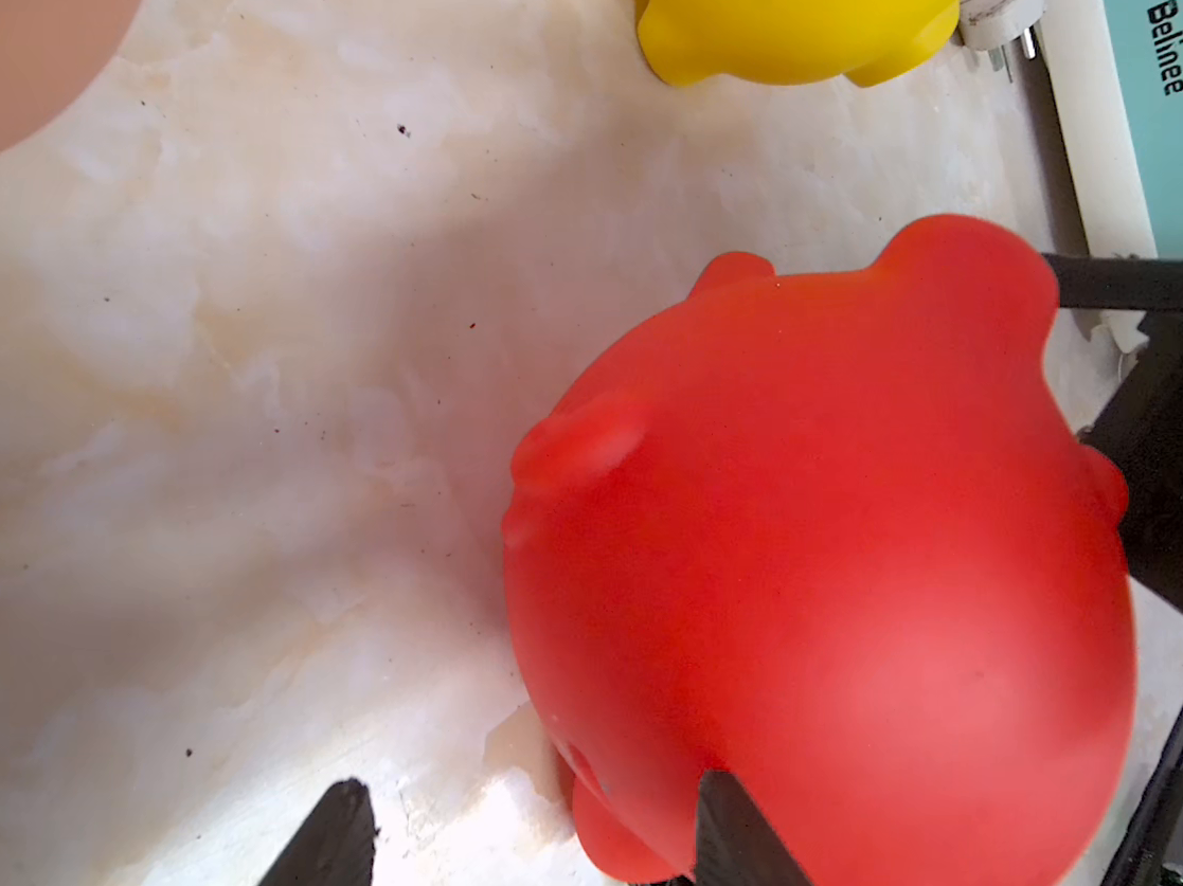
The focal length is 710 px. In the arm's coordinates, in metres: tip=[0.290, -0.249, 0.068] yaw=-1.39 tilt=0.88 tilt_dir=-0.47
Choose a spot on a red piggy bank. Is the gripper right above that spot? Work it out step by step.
Red piggy bank: at (818, 595)
Spot straight below the gripper: (355, 736)
Gap right in the picture ≈ 0.026 m
Gap up in the picture ≈ 0.028 m
Picture right, in the arm's axes = (cos(yaw), sin(yaw)) = (cos(-1.39), sin(-1.39)) = (0.180, -0.984)
Picture up, in the arm's axes = (-sin(yaw), cos(yaw)) = (0.984, 0.180)
Move = gap right · picture right + gap up · picture up = 0.026 · (0.180, -0.984) + 0.028 · (0.984, 0.180) = (0.032, -0.021) m
Goal = tip + move = (0.290, -0.249) + (0.032, -0.021) = (0.322, -0.270) m
Length of the move = √(0.032² + (-0.021)²) = 0.038 m
Lined up (within 0.02 m)? 0.038 ≥ 0.02, so no
